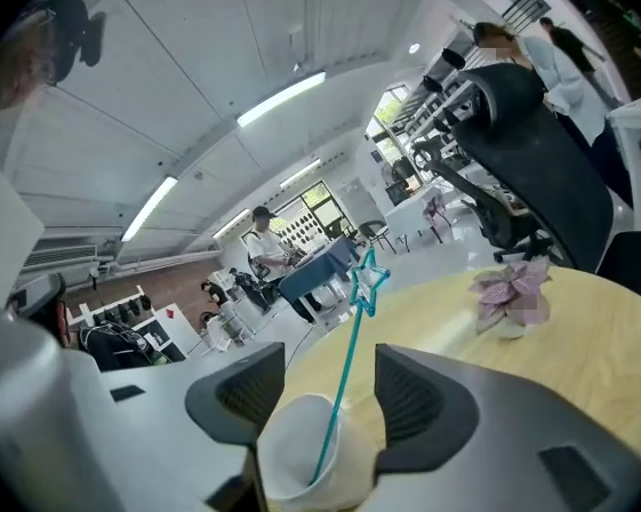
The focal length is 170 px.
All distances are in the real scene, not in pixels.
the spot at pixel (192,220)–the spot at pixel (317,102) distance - 3.5 m
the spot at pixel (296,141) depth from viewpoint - 3.2 m
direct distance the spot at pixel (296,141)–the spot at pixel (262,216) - 2.4 m
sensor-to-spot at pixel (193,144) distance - 1.8 m
